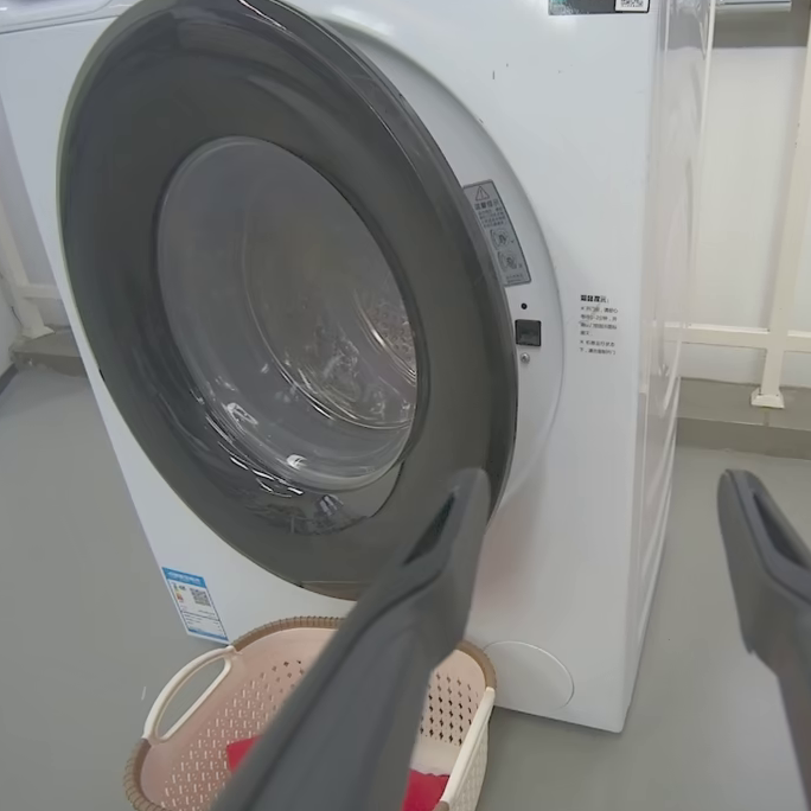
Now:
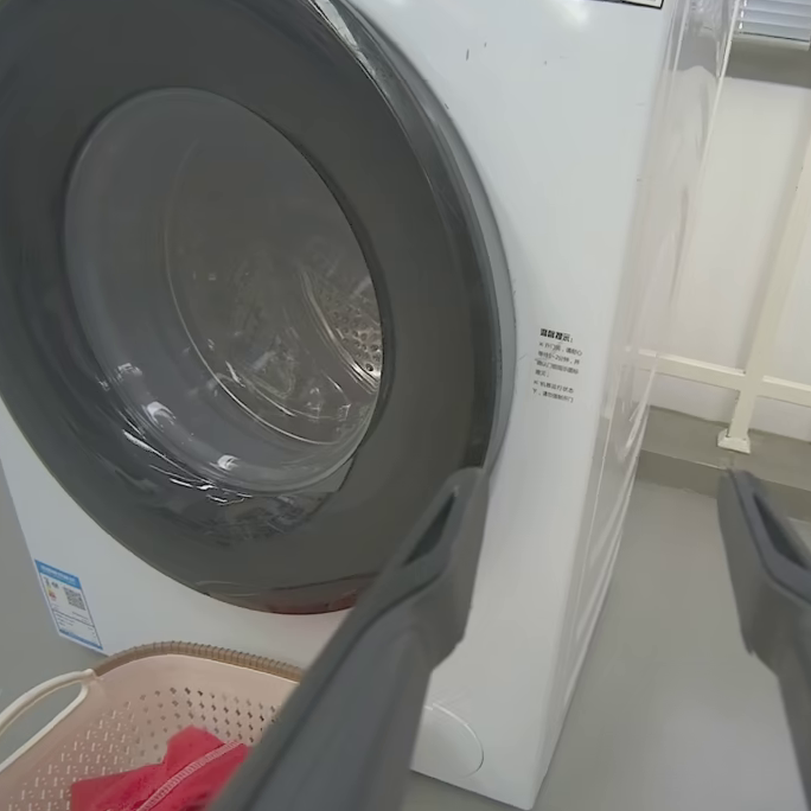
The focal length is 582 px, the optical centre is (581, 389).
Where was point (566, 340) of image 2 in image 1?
[603, 302]
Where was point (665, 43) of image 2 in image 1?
[653, 38]
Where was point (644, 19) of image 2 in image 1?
[635, 22]
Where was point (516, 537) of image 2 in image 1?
[581, 481]
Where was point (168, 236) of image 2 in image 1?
[248, 267]
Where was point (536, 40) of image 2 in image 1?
[546, 53]
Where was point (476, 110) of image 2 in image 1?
[503, 119]
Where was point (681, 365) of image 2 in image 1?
[708, 331]
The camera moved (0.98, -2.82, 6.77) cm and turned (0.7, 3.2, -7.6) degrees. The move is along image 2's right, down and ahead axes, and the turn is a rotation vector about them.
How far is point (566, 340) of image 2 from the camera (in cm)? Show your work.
In image 1: (603, 302)
Lens distortion: small
With the camera's turn undone = (603, 302) rotated by (-0.7, -3.2, 7.6) degrees = (581, 311)
Parallax in y = 311 - 340 = -29 px
Pixels from centre = 311 - 389 = -78 px
Depth = (focal length × move down - pixels from centre × move ahead) / parallax = (582 × (-2.82) - (-78) × 6.77) / (-29) = (-1641.24 - (-528.06)) / (-29) = -1113.18 / (-29) = 38.4 cm
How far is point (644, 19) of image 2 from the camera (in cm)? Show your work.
In image 1: (635, 22)
Lens distortion: small
With the camera's turn undone = (635, 22) rotated by (-0.7, -3.2, 7.6) degrees = (649, 42)
Parallax in y = 42 - 19 = 23 px
Pixels from centre = 42 - 389 = -347 px
Depth = (focal length × move down - pixels from centre × move ahead) / parallax = (582 × (-2.82) - (-347) × 6.77) / 23 = (-1641.24 - (-2349.19)) / 23 = 707.95 / 23 = 30.8 cm
